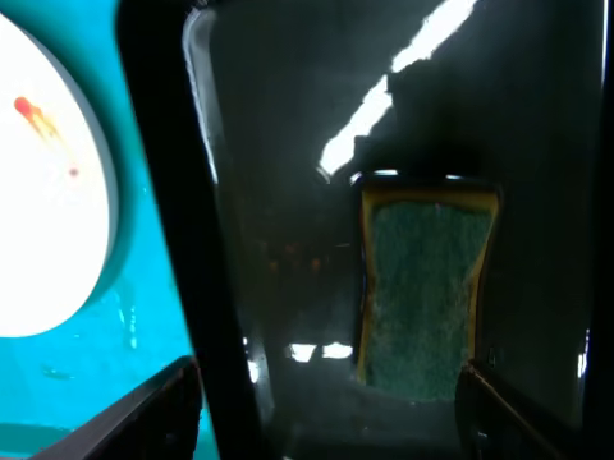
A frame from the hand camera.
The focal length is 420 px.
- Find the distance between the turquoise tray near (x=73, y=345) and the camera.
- 26.8 centimetres
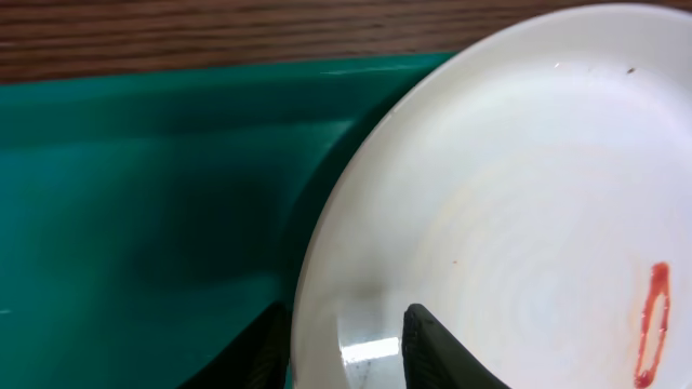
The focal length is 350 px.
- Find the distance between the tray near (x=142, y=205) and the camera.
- 11.5 centimetres
